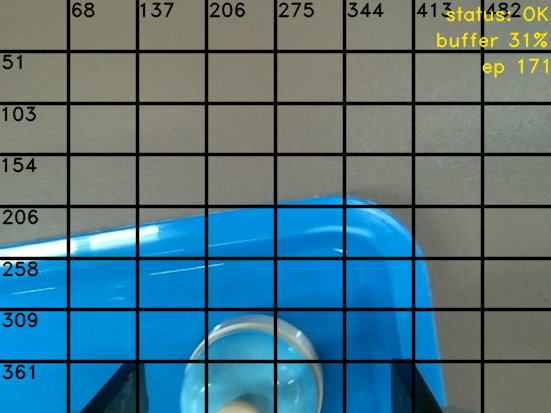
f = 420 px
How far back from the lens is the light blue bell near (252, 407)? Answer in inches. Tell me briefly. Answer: About 6.2 inches from the camera.
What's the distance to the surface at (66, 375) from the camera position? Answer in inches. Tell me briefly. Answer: 8.3 inches or so.
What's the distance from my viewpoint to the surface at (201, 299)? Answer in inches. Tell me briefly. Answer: Roughly 7.9 inches.
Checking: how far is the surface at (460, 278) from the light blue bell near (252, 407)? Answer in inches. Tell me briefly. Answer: Somewhere around 4.3 inches.
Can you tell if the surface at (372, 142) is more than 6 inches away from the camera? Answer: yes
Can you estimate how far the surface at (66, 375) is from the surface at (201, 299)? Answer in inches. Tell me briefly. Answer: approx 3.2 inches
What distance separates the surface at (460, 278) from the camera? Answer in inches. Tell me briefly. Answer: Estimated at 7.4 inches.
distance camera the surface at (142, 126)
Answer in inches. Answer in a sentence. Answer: It's about 8.1 inches away.
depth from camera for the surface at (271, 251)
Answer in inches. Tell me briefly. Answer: Close to 7.5 inches.
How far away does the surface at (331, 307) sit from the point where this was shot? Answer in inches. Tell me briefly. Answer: About 7.6 inches.
